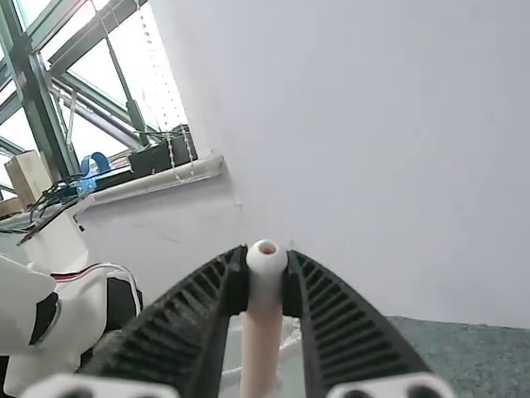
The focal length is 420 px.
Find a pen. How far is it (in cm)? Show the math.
Location: (263, 323)
Edge pixels: (243, 318), (283, 320)
Apparent size = √((283 − 243)² + (320 − 318)²) = 40 px
Physical size ≈ 1.2 cm
Depth = focal length × physical size / apparent size = 420 × 1.2 / 40 = 12.6 cm
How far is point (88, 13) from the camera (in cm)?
137.5
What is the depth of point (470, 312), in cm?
55.0
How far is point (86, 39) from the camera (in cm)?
144.5
